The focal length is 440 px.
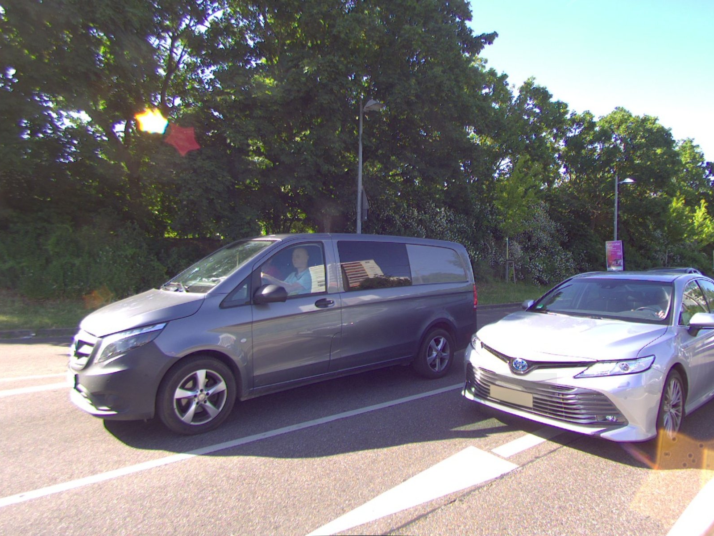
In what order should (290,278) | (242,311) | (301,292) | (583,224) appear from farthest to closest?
(583,224) → (290,278) → (301,292) → (242,311)

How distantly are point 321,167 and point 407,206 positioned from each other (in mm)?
8949

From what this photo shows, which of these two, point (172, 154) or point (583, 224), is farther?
point (583, 224)

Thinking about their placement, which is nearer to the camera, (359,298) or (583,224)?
(359,298)

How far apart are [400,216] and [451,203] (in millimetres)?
7280

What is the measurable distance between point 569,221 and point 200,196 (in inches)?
1059

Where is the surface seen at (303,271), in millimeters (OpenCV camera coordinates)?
(-618, 38, 5174)

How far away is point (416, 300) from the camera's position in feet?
18.4

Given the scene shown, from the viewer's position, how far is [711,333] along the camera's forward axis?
14.3 feet

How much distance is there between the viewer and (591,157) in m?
28.2

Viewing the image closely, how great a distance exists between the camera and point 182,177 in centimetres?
1171

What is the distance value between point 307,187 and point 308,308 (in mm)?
9736

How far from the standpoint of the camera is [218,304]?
418 centimetres

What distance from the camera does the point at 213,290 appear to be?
4118 millimetres

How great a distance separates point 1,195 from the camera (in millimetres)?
15151

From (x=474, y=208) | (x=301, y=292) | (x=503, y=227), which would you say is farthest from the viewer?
(x=474, y=208)

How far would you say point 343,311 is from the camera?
16.3 feet

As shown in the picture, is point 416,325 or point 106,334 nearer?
point 106,334

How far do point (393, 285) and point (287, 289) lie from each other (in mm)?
1332

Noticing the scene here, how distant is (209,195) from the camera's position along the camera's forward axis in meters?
12.2

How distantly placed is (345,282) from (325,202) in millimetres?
10647

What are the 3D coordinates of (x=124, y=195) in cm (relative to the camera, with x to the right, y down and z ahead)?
(-811, -244, 1565)

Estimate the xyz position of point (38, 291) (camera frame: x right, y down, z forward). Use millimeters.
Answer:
(-8054, 568, 11423)
